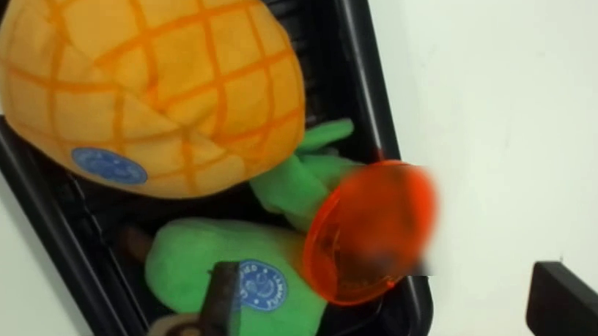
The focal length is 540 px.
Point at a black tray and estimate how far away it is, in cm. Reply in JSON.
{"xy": [366, 64], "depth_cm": 20.8}
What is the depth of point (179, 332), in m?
0.12
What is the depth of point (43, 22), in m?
0.14
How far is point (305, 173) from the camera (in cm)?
20.4
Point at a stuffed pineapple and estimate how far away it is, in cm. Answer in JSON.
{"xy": [158, 70], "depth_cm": 13.8}
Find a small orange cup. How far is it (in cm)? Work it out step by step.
Position in the image: (371, 231)
Opposite edges: (339, 305), (399, 161)
Apparent size = √((399 − 339)² + (305 − 161)²) = 156 px
Real size ≈ 6.5 cm
Distance from the camera = focal length × real size ÷ apparent size = 540 × 6.5 ÷ 156 = 22.5 cm
